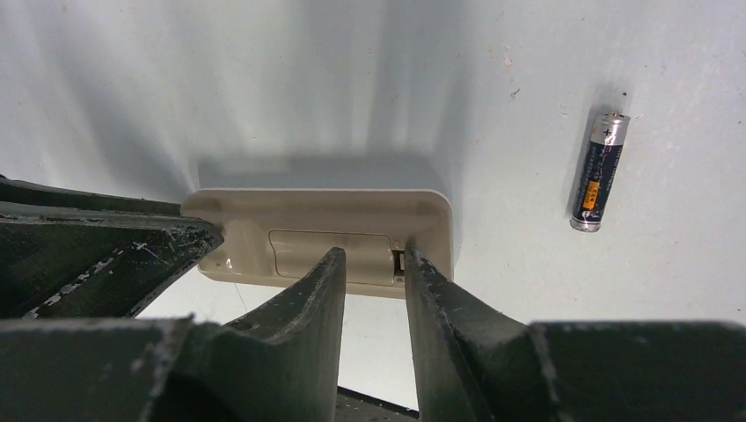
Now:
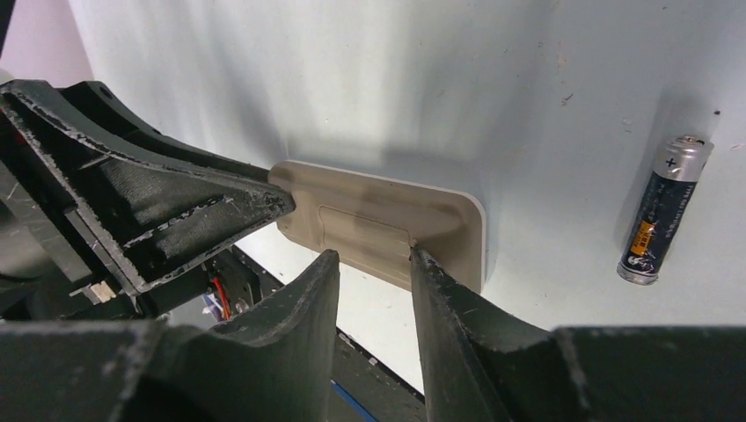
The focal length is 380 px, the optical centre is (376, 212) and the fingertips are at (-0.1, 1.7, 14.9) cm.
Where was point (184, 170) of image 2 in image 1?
[73, 218]
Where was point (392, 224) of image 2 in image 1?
[367, 232]
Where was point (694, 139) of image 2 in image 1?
[617, 113]
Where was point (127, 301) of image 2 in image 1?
out of view
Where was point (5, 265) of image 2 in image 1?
out of view
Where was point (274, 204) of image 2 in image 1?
[200, 239]
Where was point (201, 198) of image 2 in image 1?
[101, 250]
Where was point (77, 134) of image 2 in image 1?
out of view
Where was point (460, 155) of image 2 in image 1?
[419, 152]
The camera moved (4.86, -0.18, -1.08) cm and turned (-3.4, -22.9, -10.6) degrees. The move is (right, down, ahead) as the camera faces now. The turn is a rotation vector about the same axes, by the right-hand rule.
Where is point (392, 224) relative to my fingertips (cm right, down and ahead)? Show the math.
Match in image 1: (367, 232)
Lens distortion: small
Without the rotation = (367, 232) rotated by (3.4, 22.9, 10.6) degrees = (523, 223)
Parallax in x = 523 - 392 = 131 px
Pixels from centre = 523 - 376 = 147 px
Depth = (focal length * move right - pixels from centre * move ahead) / parallax = (380 * 4.86 - 147 * (-1.08)) / 131 = (1846.8 - (-158.76)) / 131 = 2005.56 / 131 = 15.3 cm
Right of the camera = (x - centre x) * depth / focal length = (392 - 376) * 15.3 / 380 = 0.6 cm
Down from the camera = (y - centre y) * depth / focal length = (224 - 212) * 15.3 / 380 = 0.5 cm
Offset = (right, down, depth) - fingertips = (0.6, 0.5, 15.3) - (-0.1, 1.7, 14.9) = (0.7, -1.2, 0.4) cm
Between the fingers? maybe
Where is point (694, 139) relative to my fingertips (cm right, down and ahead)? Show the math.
Match in image 1: (617, 113)
Lens distortion: small
Without the rotation = (617, 113) rotated by (3.4, 22.9, 10.6) degrees = (963, 121)
Parallax in x = 963 - 694 = 269 px
Pixels from centre = 963 - 376 = 587 px
Depth = (focal length * move right - pixels from centre * move ahead) / parallax = (380 * 4.86 - 587 * (-1.08)) / 269 = (1846.8 - (-633.96)) / 269 = 2480.76 / 269 = 9.2 cm
Right of the camera = (x - centre x) * depth / focal length = (694 - 376) * 9.2 / 380 = 7.7 cm
Down from the camera = (y - centre y) * depth / focal length = (139 - 212) * 9.2 / 380 = -1.8 cm
Offset = (right, down, depth) - fingertips = (7.7, -1.8, 9.2) - (-0.1, 1.7, 14.9) = (7.8, -3.5, -5.7) cm
Between the fingers? no
